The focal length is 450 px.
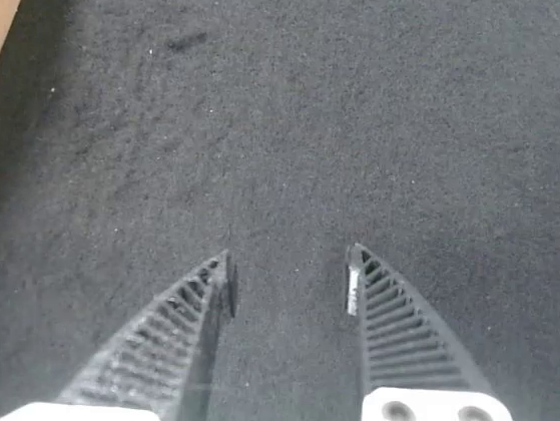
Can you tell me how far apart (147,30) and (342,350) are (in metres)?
0.168

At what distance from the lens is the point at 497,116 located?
19.4 cm

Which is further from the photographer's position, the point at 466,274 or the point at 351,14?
the point at 351,14

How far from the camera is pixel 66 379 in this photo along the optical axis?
17.9 cm

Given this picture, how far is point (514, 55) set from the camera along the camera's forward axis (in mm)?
200

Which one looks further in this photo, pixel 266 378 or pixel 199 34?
pixel 199 34

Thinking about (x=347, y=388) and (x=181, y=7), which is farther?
(x=181, y=7)

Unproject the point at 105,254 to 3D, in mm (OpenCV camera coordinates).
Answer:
(-73, 18, 190)

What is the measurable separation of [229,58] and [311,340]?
0.424 ft

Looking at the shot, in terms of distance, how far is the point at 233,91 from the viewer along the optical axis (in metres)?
0.205

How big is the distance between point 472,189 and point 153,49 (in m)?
0.155

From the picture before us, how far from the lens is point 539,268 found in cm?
17.8

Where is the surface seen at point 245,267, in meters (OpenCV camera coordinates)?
(-0.014, 0.023, 0.185)

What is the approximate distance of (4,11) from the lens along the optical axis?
205 millimetres

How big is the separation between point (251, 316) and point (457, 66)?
139 millimetres

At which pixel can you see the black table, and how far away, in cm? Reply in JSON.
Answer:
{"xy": [414, 121], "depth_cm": 19.6}

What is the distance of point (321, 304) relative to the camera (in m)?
0.180

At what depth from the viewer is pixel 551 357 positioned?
170 mm
